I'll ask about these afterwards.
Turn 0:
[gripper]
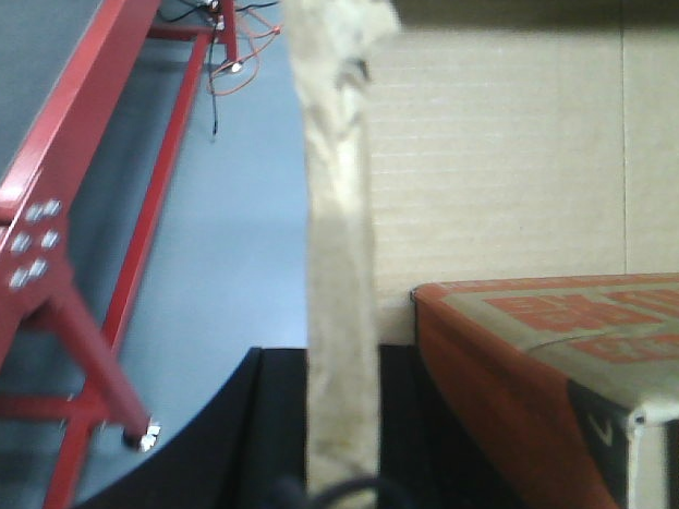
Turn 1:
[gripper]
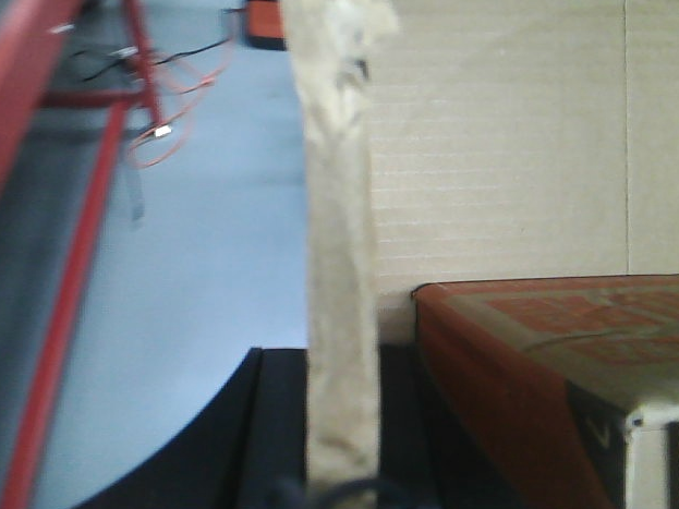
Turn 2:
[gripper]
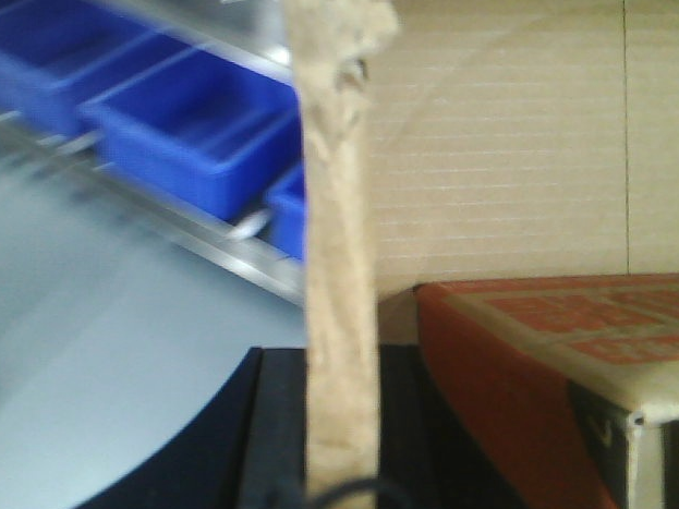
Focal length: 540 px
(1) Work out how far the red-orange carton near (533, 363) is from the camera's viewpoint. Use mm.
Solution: 152 mm
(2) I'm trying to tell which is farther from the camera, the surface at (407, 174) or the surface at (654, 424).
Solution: the surface at (407, 174)
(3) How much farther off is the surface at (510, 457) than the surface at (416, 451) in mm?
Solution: 100 mm
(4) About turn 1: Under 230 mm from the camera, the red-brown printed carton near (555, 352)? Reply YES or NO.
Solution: YES
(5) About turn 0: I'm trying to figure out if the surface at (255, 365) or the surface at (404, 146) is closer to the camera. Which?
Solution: the surface at (255, 365)
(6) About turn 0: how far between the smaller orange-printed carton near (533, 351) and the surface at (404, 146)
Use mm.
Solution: 114 mm
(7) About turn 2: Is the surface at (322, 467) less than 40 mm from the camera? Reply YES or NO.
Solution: NO
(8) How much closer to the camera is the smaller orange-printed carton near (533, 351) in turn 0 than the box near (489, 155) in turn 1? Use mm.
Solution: 82 mm
